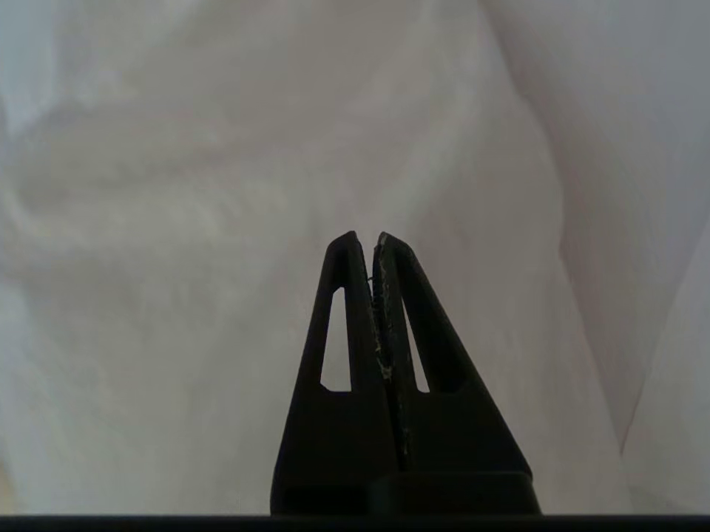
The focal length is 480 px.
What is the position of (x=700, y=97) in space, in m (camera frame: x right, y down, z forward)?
(0.162, -0.079, 0.229)

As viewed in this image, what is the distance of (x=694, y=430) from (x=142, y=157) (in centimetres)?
27.2

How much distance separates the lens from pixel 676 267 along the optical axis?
8.77 inches

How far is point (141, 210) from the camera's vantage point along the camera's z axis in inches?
8.17

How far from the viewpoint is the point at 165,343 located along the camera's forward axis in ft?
0.631

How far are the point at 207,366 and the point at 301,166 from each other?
0.093m

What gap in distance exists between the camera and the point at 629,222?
23.2 centimetres

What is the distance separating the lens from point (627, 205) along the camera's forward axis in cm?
23.2

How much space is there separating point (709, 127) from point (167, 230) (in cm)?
25.1

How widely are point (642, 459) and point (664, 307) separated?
0.230ft

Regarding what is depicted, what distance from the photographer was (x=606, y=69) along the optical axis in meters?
0.238

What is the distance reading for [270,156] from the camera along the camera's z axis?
0.213 meters

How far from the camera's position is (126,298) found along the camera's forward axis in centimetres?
19.7

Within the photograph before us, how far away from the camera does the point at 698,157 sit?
0.226 meters

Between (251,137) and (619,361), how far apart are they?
202 millimetres

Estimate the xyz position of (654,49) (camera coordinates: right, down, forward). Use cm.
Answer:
(14.6, -10.6, 23.7)

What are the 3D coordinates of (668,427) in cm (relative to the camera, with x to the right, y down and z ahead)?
(14.0, 7.2, 21.6)
